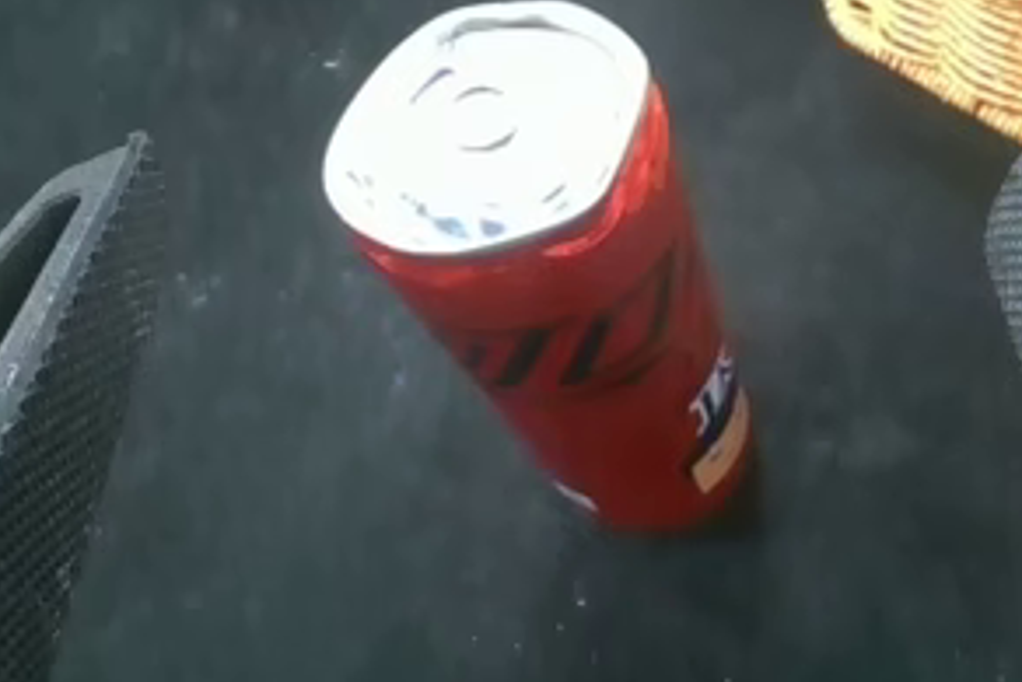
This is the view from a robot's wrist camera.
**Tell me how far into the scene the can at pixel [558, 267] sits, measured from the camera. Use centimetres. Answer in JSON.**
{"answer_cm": 18.7}

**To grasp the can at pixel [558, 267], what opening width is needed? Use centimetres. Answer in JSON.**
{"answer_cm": 5.3}

